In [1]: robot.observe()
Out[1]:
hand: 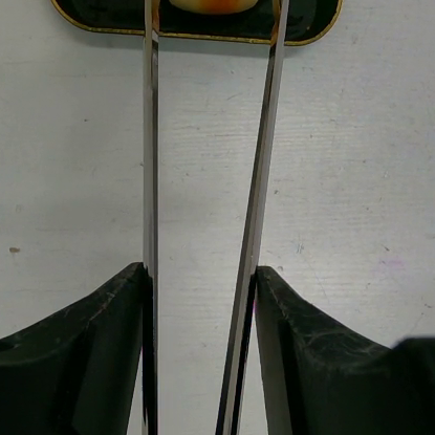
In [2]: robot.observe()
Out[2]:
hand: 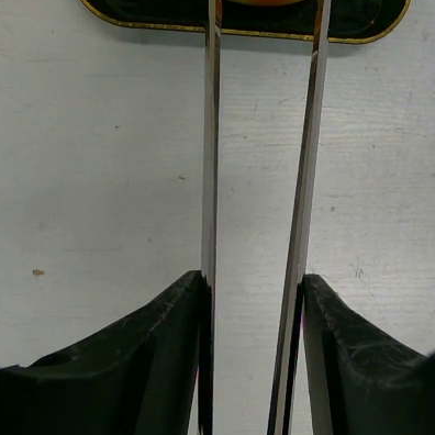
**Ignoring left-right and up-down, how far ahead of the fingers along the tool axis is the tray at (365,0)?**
Close to 18 cm.

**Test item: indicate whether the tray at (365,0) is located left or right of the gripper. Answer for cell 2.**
Hmm, right.

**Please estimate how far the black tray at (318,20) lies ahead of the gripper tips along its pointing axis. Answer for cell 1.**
Roughly 20 cm.

